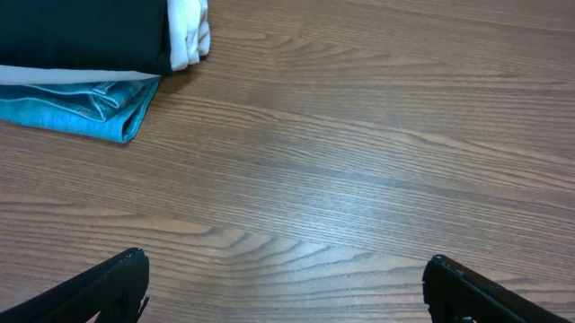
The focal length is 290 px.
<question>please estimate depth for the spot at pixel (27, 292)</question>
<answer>30.1cm</answer>
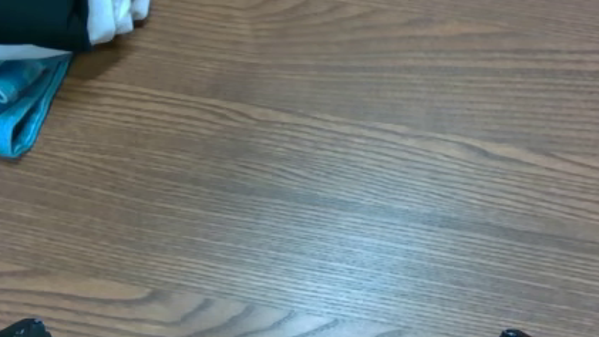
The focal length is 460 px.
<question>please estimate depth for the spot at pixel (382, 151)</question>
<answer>38.6cm</answer>
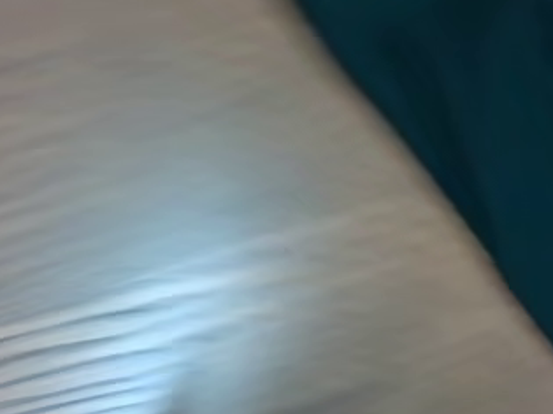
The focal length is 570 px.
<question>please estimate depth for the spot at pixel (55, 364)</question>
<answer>23.2cm</answer>
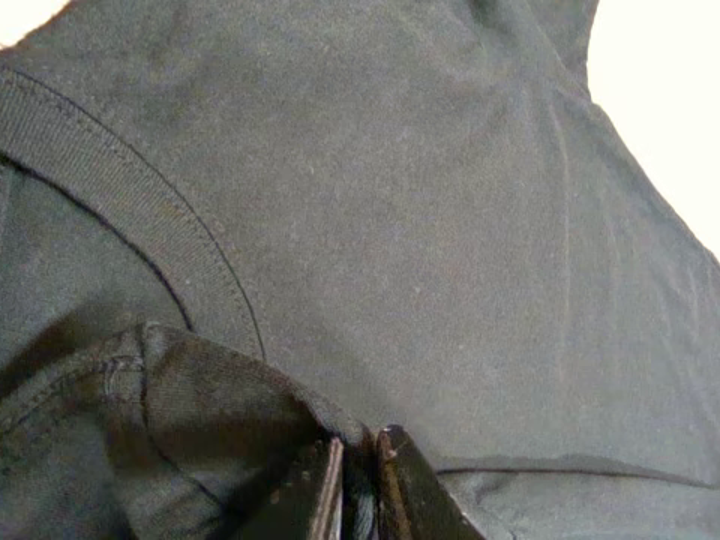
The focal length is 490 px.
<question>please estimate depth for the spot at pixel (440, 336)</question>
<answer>20.0cm</answer>
